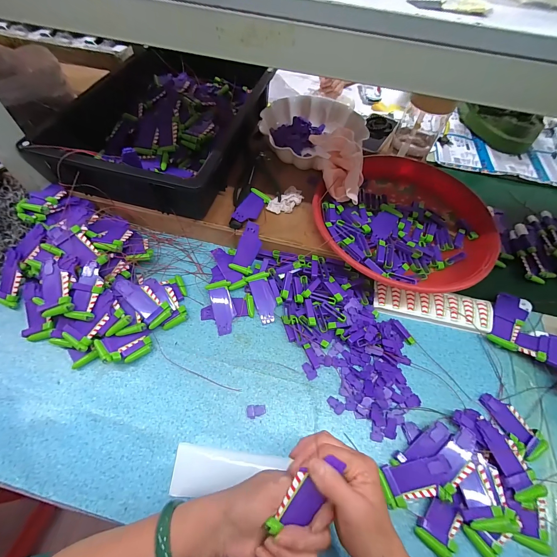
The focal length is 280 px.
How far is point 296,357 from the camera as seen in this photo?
1.436 feet

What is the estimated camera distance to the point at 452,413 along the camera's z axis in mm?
403

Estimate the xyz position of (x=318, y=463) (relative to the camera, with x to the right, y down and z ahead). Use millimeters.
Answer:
(38, 176, 261)

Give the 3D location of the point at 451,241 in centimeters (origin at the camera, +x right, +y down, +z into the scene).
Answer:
(30.5, -6.5, 49.2)

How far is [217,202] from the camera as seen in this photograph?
0.517m

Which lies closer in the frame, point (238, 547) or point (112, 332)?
point (238, 547)

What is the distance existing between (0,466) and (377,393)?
511 millimetres

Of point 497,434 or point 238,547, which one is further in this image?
point 497,434

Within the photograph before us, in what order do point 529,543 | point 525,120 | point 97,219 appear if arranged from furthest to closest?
point 525,120, point 97,219, point 529,543

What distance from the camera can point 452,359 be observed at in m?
0.454

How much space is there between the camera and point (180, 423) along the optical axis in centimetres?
38.1

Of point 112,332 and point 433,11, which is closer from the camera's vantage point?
point 433,11

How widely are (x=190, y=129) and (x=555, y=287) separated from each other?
0.785m

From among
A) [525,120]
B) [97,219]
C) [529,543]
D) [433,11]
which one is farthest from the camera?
[525,120]

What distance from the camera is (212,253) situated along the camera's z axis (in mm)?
504

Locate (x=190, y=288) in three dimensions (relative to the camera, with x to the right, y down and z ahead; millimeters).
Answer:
(-156, 17, 486)

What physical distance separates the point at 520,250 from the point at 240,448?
2.134 ft

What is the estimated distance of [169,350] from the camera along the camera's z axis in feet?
1.408

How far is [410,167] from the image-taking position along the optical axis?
58.4cm

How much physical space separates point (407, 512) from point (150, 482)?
32.6 cm

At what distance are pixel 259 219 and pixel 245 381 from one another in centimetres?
27.8

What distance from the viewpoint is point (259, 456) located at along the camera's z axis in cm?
36.7

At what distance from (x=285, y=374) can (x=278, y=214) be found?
281 mm
